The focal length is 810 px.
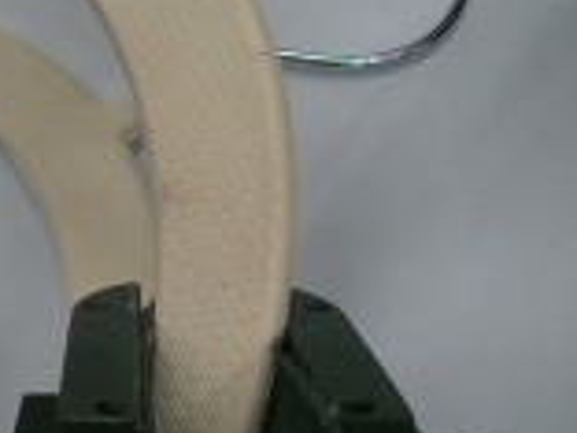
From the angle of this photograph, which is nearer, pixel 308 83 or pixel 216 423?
pixel 216 423

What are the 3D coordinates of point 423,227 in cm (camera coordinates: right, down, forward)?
(2.3, 0.2, 15.0)

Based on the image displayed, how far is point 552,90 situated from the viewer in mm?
164

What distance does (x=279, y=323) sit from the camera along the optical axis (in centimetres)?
8.3

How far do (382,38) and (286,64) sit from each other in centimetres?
1.9

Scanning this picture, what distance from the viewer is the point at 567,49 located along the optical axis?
169 millimetres

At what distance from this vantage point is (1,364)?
132 mm

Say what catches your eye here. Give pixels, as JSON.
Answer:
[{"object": "cream hanger", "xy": [223, 197]}]

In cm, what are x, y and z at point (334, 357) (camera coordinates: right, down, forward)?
(0.4, 1.4, 8.0)

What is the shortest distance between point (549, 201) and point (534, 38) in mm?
36

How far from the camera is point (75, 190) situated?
0.142 metres

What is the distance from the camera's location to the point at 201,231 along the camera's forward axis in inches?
3.35

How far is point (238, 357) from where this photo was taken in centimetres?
8.1

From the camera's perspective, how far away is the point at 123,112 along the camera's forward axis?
15.1cm

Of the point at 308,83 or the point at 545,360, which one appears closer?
the point at 545,360

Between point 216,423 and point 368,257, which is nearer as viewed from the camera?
point 216,423

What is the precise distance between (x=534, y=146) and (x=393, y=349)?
47 mm
